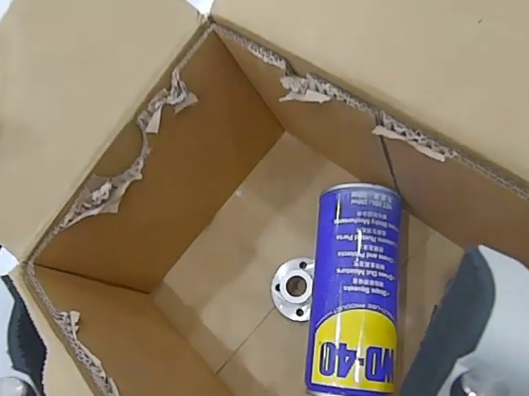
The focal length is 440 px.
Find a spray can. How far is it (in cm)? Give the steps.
Location: (349, 372)
Edges: (310, 316), (396, 321)
Size in the image = √((396 − 310)² + (321 − 316)²) = 86 px
True size ≈ 6.1 cm
Distance = focal length × true size / size in the image = 440 × 6.1 / 86 = 31.2 cm
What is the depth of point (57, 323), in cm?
30.2
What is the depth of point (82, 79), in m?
0.316
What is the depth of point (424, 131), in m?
0.224
